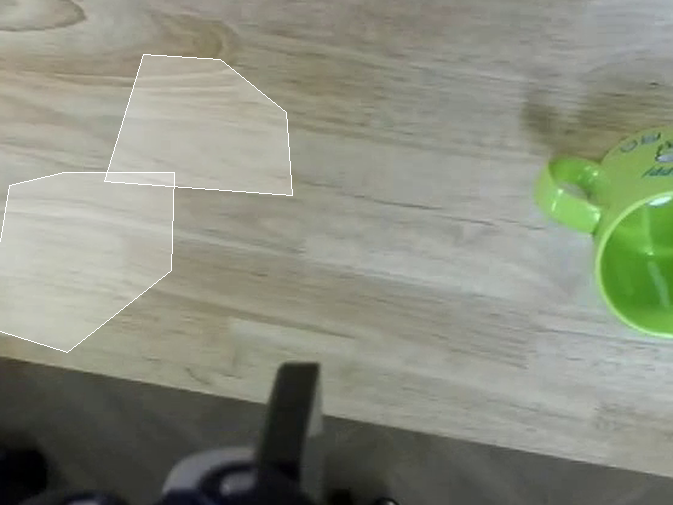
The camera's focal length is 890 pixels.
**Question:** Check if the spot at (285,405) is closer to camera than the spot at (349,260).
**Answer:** Yes

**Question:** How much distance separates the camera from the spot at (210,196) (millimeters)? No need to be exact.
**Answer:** 585mm

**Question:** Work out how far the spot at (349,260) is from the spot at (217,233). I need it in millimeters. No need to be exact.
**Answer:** 90mm

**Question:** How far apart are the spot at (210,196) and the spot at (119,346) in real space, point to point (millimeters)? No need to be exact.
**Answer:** 151mm

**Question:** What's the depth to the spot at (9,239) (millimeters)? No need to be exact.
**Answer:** 635mm

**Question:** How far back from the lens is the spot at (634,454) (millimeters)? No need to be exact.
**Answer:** 607mm

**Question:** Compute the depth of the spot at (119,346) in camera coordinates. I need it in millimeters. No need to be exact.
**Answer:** 661mm

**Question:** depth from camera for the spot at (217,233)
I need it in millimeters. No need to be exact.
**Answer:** 597mm

